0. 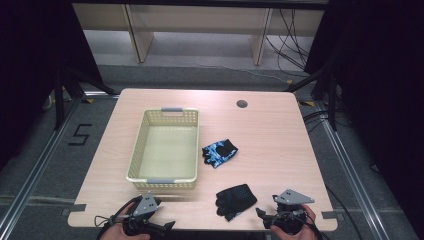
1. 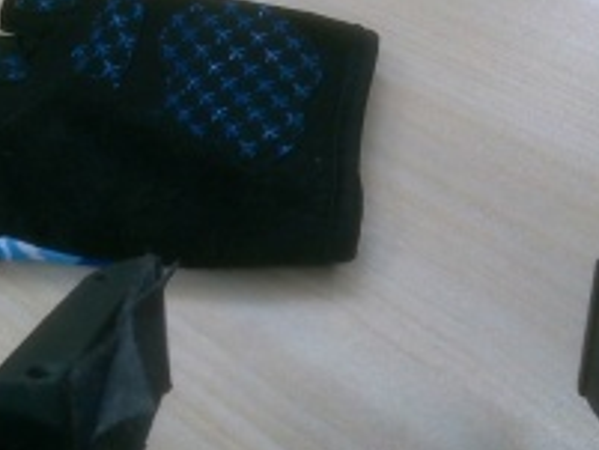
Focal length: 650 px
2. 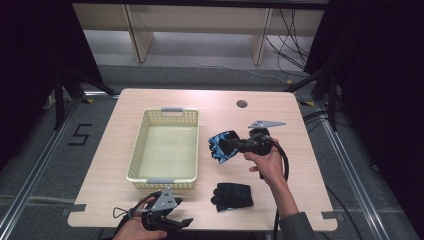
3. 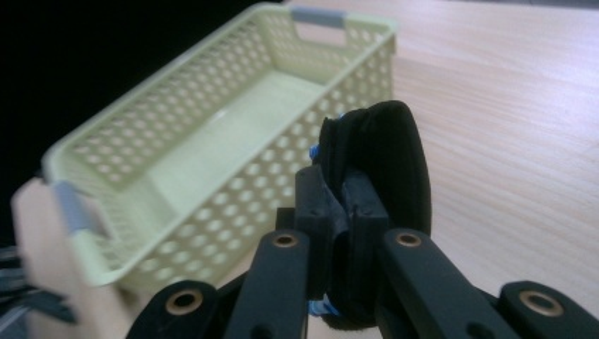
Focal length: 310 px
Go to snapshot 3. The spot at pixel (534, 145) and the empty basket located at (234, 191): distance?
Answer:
Around 23.2 cm.
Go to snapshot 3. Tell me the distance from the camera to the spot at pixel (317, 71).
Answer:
Around 37.2 cm.
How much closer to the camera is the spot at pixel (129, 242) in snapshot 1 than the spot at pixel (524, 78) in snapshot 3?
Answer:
13.7 cm.
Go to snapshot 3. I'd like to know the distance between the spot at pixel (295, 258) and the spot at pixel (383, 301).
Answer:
Around 2.4 cm.
